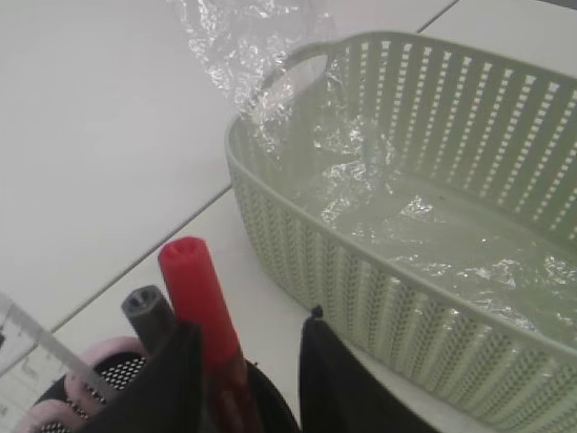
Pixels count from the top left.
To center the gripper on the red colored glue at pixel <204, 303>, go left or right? The red colored glue at pixel <204, 303>? left.
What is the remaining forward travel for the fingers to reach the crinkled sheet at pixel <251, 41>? I'd say 165 mm.
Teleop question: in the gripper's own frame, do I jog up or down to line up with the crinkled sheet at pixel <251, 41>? It's up in the gripper's frame.
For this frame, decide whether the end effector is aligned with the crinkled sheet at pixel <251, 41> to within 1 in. no
